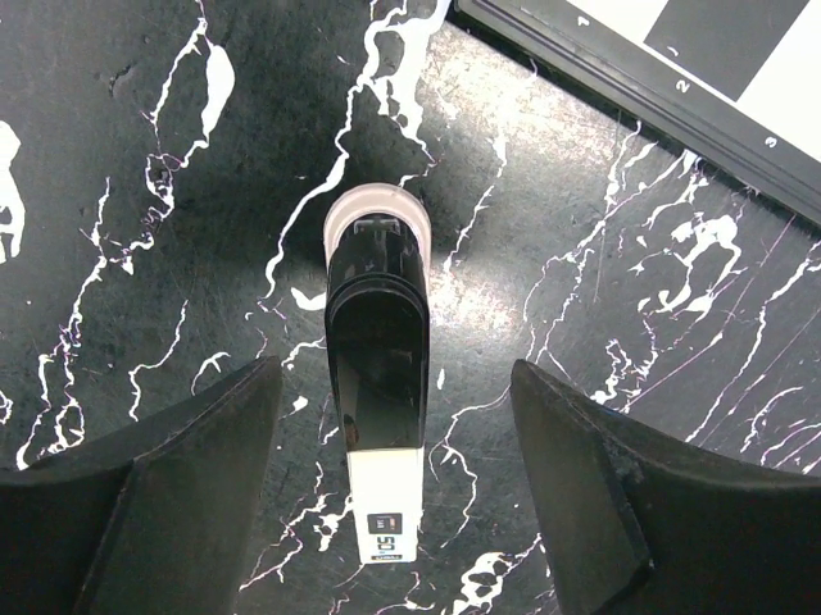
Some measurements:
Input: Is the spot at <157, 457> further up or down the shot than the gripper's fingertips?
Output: Down.
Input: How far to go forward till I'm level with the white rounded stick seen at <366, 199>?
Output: 5.1 cm forward.
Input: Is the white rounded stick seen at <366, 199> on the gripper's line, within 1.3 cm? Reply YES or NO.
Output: NO
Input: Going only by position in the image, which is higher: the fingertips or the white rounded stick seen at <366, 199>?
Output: The white rounded stick seen at <366, 199>.
